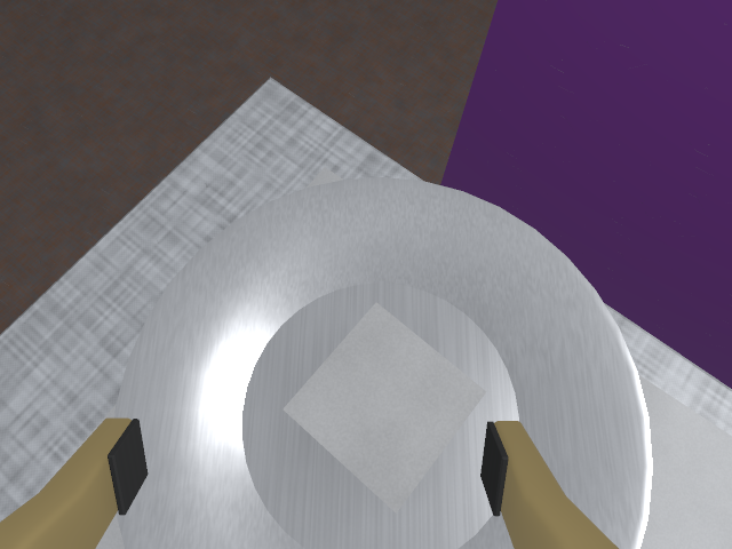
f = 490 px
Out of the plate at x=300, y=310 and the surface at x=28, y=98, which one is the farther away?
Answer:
surface at x=28, y=98
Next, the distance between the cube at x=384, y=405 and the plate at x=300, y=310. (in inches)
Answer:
2.5
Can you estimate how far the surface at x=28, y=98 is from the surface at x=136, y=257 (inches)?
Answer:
52.2
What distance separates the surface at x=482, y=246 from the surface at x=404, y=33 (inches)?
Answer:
49.9
